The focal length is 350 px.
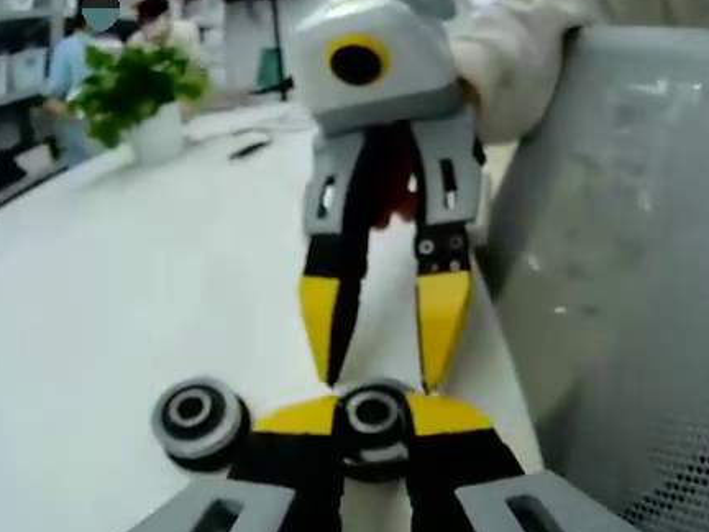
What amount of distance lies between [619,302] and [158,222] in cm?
42.6

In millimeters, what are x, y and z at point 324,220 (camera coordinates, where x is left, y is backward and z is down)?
(15, -167, -22)

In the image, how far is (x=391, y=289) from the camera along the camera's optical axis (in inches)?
8.82

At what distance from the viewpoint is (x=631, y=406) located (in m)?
0.107

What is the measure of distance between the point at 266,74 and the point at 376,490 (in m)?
2.103

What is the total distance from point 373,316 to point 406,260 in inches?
2.62

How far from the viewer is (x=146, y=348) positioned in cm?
18.3

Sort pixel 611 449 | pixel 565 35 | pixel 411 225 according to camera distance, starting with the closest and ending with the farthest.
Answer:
pixel 611 449, pixel 565 35, pixel 411 225

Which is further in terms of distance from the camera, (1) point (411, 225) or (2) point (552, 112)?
(1) point (411, 225)

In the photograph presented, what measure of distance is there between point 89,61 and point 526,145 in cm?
85.8

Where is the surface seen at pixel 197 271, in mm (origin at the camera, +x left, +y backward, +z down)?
(125, -260, 6)

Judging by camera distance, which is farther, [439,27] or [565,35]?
[565,35]

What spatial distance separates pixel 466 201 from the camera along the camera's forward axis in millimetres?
140

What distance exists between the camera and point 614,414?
0.114m

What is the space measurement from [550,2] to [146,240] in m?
0.427

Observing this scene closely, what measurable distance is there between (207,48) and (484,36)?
4.557m

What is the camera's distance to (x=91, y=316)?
210 mm

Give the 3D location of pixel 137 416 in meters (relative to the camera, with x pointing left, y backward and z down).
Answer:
(0.109, -0.140, 0.078)

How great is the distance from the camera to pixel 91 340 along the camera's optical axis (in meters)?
0.187

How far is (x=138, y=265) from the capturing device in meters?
0.275

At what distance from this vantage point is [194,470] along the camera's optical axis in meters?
0.116

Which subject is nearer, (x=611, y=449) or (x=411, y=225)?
(x=611, y=449)

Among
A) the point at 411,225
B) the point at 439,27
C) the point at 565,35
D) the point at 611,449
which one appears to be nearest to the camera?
the point at 611,449
